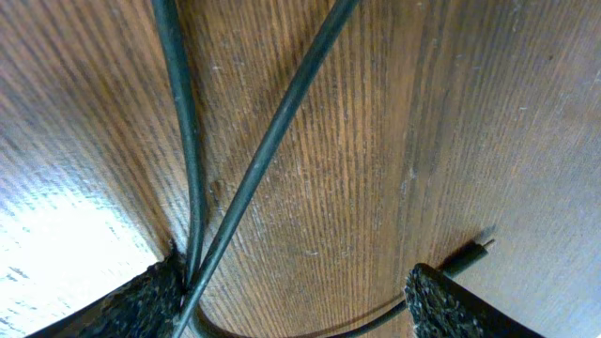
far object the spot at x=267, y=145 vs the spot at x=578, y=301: The spot at x=578, y=301.
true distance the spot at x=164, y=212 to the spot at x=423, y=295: 78mm.
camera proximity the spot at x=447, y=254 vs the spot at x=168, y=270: The spot at x=168, y=270.
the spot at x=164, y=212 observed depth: 85mm.
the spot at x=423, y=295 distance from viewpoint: 89mm.
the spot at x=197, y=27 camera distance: 62mm.
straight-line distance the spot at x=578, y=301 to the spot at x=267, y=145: 402mm.
